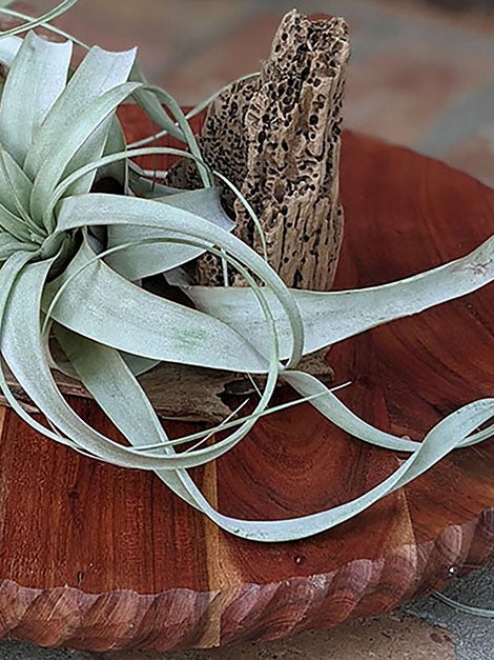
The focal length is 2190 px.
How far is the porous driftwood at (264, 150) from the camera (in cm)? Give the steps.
Opposite edges: (297, 10), (287, 285)
Physical span ≈ 13.7 cm
Span in pixels = √((297 - 287)² + (285 - 10)²) = 275 px
Distance from the camera = focal length × physical span / span in pixels = 2190 × 13.7 / 275 = 109.1 cm
